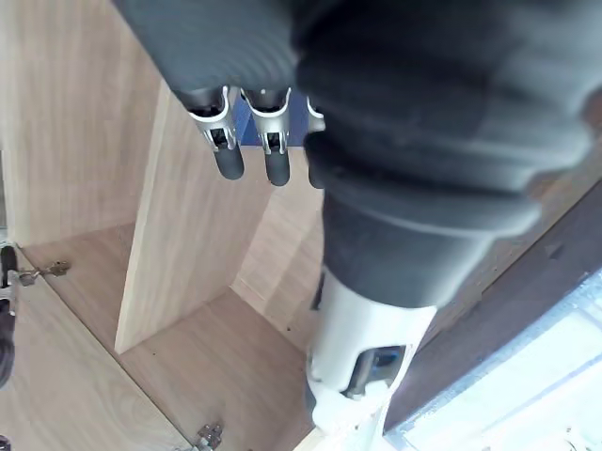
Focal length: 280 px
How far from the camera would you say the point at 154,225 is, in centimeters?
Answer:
44.1 cm
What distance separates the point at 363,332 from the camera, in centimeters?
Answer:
7.3 cm
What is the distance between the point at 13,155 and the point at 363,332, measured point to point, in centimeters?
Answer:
80.7 cm
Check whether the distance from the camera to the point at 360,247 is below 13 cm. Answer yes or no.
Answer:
yes
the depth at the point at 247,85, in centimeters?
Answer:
7.6 cm
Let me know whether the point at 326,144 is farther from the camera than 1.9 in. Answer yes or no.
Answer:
yes
